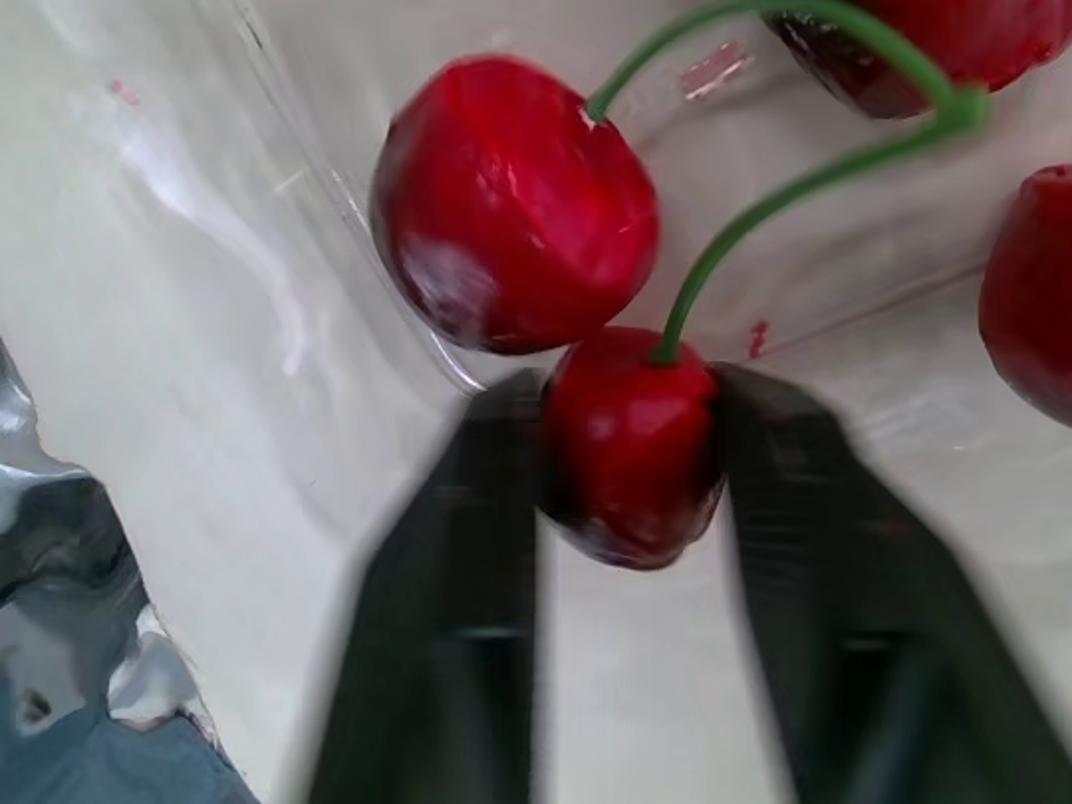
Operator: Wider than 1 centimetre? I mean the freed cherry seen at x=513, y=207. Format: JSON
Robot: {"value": true}
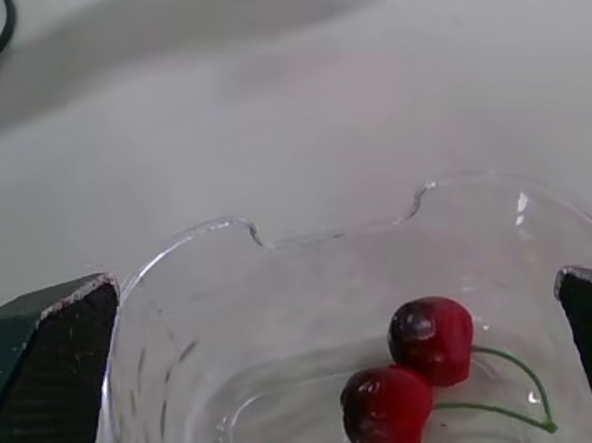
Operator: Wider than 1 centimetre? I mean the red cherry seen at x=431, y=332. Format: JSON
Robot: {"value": true}
